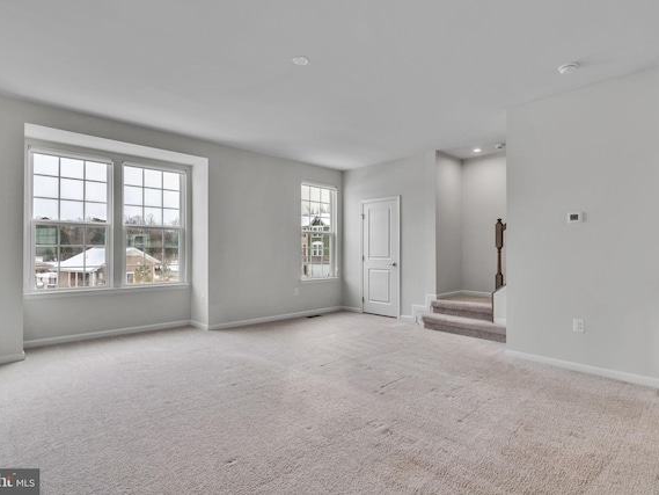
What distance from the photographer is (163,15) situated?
2.49 meters

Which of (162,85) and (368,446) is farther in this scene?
(162,85)

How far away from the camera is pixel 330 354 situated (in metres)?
4.25

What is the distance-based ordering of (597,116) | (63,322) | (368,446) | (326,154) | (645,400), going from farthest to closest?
(326,154)
(63,322)
(597,116)
(645,400)
(368,446)

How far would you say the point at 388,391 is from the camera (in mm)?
3151

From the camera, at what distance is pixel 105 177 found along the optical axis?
5095mm

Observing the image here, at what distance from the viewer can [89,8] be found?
7.93 feet

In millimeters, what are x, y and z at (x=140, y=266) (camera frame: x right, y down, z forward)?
(-2690, 265, 5383)

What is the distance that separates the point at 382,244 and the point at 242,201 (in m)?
2.51

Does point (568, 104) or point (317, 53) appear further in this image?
point (568, 104)

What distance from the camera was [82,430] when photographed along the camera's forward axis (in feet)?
8.14

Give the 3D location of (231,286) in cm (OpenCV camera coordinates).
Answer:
(-149, 60, 573)

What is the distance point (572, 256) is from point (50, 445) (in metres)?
4.42

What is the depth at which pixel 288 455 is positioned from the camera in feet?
7.18

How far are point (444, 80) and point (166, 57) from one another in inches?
94.5

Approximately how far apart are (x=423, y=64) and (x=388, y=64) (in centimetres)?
29

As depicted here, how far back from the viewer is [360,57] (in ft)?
9.96

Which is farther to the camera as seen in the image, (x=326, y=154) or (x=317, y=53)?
(x=326, y=154)

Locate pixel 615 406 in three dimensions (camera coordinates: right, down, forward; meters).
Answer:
(2.16, 1.20, 2.85)

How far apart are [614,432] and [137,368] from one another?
3982mm

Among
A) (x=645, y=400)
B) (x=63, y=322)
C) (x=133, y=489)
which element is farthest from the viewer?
(x=63, y=322)

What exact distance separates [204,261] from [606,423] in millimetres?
4869

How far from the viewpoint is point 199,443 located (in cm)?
232
